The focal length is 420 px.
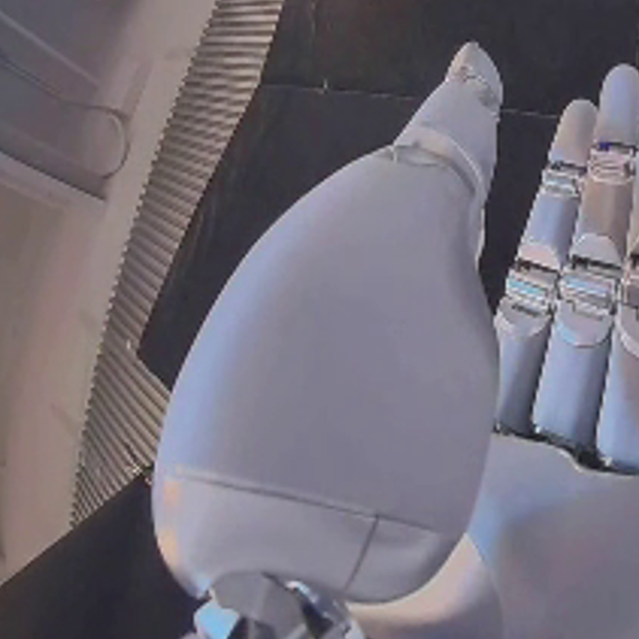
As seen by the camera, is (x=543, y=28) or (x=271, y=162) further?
(x=271, y=162)

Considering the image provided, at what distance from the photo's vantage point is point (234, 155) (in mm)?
1191

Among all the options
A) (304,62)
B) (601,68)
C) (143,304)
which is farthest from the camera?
(143,304)

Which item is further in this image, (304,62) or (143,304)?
(143,304)

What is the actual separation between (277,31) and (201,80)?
1.588 feet

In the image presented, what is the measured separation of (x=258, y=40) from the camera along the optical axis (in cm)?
131.3

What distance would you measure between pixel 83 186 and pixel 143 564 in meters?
1.447

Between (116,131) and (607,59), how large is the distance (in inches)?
76.44

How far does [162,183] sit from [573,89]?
57.39 inches

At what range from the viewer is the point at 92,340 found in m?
1.723

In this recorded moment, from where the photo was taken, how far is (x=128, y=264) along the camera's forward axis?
1638mm

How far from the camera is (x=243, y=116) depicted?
120.2 cm

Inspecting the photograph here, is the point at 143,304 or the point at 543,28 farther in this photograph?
the point at 143,304

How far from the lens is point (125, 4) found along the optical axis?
70.00 inches

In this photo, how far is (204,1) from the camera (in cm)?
164.7

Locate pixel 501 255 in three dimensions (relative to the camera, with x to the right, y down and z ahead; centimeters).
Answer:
(30.5, -8.1, 65.0)

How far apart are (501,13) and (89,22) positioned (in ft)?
6.789

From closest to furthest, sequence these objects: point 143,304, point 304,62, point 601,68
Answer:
point 601,68, point 304,62, point 143,304

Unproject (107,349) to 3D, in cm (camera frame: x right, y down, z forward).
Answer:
(-86.4, 12.9, 165.3)

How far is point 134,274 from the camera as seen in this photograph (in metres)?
1.594

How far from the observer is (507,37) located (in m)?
0.675

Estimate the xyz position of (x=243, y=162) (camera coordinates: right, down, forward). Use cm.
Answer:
(-22.6, -34.7, 115.8)

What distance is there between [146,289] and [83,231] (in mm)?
581
